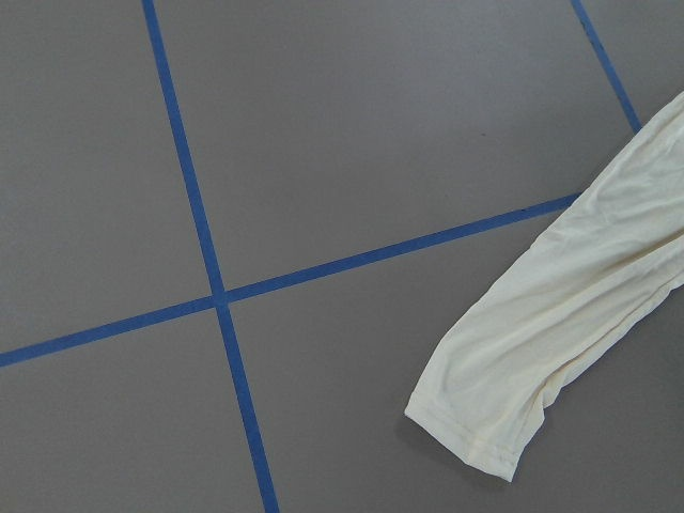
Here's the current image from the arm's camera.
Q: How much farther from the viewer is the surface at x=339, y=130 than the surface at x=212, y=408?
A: 2.5 inches
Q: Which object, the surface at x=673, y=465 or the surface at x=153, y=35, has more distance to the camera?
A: the surface at x=153, y=35
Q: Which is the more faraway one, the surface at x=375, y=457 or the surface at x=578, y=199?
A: the surface at x=578, y=199
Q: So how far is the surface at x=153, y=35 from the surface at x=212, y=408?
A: 13.0 inches
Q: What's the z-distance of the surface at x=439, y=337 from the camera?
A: 15.5 inches
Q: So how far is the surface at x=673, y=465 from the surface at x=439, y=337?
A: 8.0 inches
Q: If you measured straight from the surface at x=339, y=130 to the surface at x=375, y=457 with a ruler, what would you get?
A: 10.6 inches
